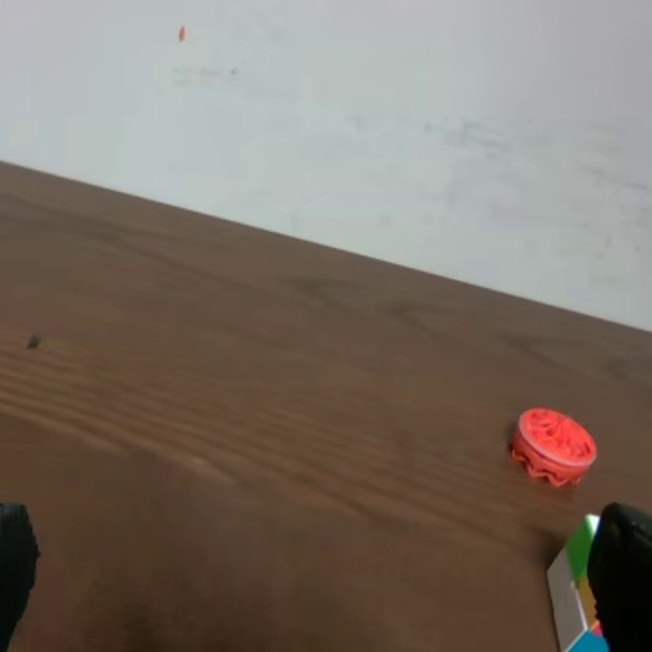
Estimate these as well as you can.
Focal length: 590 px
After going 40 centimetres forward, am I still short of the orange round toy? -> no
I need to center on the orange round toy. Shift left or right? Reply in plain English. -> I'd say right.
